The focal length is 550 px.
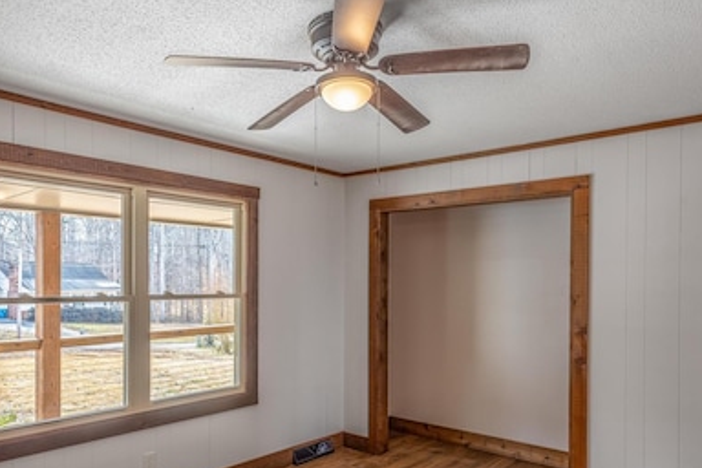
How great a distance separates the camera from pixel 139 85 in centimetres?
294

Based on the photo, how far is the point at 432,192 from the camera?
4.63 m

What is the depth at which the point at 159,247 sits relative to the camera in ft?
12.8

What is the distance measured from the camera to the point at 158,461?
3.55 meters

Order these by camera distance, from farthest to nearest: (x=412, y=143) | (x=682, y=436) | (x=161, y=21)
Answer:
(x=412, y=143), (x=682, y=436), (x=161, y=21)

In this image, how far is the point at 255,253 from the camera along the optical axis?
4.34 meters

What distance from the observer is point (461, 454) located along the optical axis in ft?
15.9

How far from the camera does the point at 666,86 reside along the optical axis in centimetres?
296

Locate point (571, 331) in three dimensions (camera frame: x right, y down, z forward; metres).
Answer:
(1.53, 0.69, 3.78)

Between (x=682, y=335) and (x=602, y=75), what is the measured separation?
171 centimetres

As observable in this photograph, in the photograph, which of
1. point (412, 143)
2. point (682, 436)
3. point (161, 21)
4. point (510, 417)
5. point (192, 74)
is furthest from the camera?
point (510, 417)

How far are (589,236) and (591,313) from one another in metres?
0.53

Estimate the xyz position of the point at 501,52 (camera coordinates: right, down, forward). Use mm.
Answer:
(499, -596, 1898)

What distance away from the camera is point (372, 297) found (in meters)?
4.94

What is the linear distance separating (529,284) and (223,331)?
105 inches

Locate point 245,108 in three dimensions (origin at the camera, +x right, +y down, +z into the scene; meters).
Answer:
(-0.63, -0.73, 3.33)

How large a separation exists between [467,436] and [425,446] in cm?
42

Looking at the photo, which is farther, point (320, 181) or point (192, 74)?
point (320, 181)

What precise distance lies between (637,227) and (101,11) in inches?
129

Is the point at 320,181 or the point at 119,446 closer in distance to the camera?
the point at 119,446

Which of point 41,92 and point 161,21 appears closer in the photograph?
point 161,21

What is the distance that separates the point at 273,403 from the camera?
4383 millimetres

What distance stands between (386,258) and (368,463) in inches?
71.1
